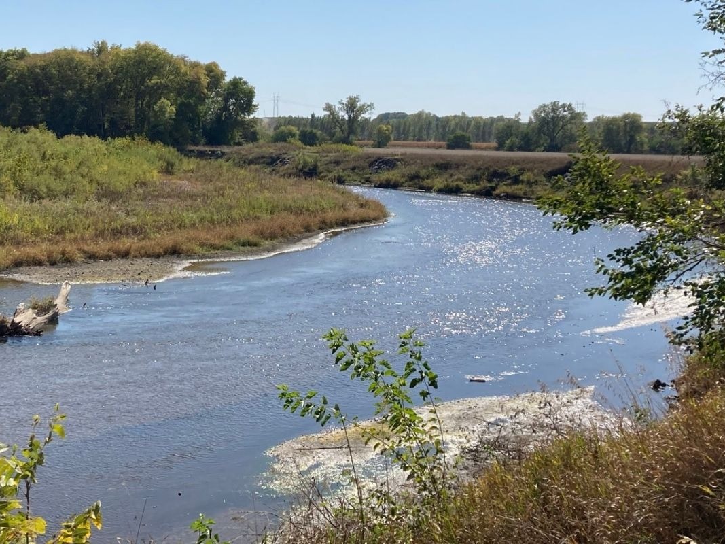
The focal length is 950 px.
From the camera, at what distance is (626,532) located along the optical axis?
15.7 feet

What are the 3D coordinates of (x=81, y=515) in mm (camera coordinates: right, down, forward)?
(-1124, 978, 3721)

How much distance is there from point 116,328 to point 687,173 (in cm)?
1085

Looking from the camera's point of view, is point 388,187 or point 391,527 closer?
point 391,527

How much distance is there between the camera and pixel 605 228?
33.2 ft

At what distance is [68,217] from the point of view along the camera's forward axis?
2961cm

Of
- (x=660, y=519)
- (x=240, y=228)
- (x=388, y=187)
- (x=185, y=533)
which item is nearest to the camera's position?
(x=660, y=519)

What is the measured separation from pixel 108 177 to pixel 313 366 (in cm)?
2786

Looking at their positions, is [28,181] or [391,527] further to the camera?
[28,181]

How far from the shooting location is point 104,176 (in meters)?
40.6

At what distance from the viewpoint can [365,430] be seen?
20.1 feet

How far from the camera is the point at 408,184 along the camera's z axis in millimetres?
62830

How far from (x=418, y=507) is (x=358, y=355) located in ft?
3.25

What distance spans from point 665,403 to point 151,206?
88.3 feet

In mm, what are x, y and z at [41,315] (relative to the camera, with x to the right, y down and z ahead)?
(-6150, 843, 17739)

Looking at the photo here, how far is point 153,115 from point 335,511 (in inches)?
2842

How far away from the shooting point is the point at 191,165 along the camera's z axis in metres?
55.2

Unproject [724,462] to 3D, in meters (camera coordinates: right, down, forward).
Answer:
(1.80, 0.95, 4.94)

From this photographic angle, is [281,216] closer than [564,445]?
No

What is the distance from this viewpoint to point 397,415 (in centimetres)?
572

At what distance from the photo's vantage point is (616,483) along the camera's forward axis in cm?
518

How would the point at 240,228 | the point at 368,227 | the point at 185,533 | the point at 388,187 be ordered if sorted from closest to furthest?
the point at 185,533
the point at 240,228
the point at 368,227
the point at 388,187

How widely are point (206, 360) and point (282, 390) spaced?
10.1m
